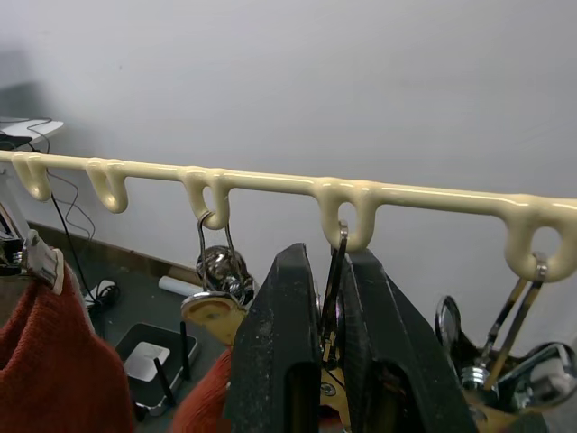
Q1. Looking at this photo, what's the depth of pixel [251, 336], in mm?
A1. 66 mm.

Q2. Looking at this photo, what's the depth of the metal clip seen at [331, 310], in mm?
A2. 87 mm.

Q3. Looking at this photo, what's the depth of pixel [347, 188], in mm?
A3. 87 mm.

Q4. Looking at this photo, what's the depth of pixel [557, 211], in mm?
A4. 76 mm.

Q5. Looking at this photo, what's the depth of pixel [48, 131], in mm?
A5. 907 mm.

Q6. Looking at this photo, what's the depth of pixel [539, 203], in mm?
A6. 75 mm.

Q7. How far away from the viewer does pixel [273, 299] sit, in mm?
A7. 72 mm.

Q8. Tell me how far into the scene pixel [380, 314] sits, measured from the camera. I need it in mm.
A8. 68 mm.

